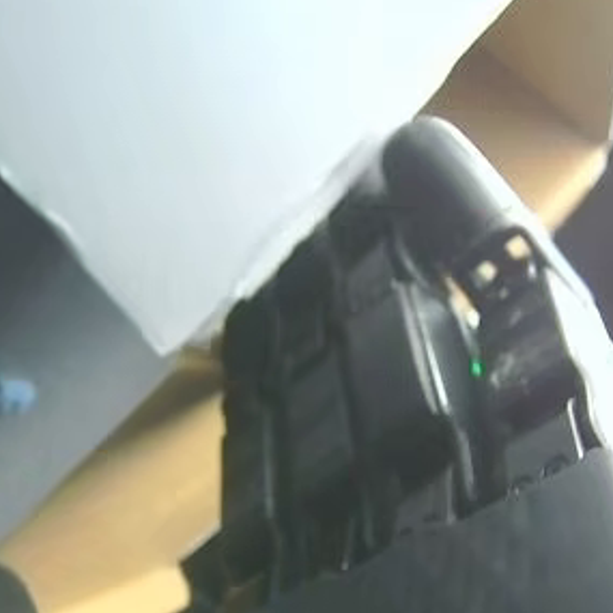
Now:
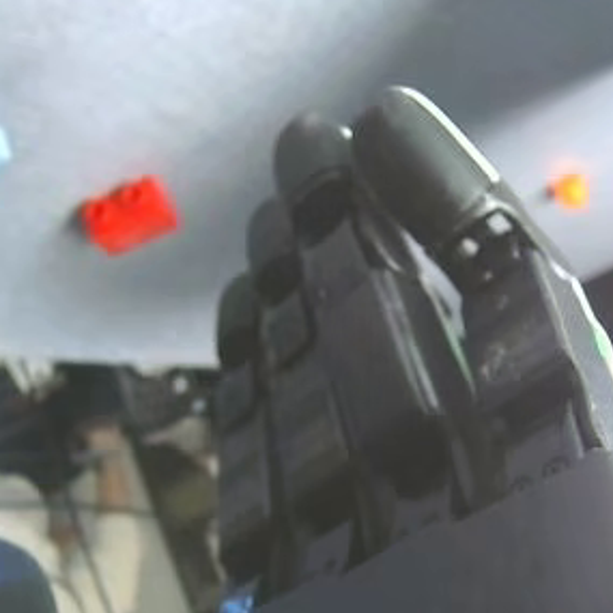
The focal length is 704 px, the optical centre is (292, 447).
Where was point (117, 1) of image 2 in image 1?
out of view
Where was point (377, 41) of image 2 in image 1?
out of view
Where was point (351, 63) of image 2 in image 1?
out of view
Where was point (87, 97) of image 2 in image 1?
out of view
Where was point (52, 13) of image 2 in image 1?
out of view
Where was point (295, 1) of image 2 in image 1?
out of view
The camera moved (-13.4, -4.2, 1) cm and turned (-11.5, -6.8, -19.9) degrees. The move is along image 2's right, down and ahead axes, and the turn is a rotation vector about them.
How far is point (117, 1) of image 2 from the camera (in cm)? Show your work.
Same point in image 1: out of view, so can't triangulate
Depth ~ 18.5 cm
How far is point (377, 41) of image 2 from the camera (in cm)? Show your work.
Same point in image 1: out of view, so can't triangulate
Depth ~ 24.2 cm
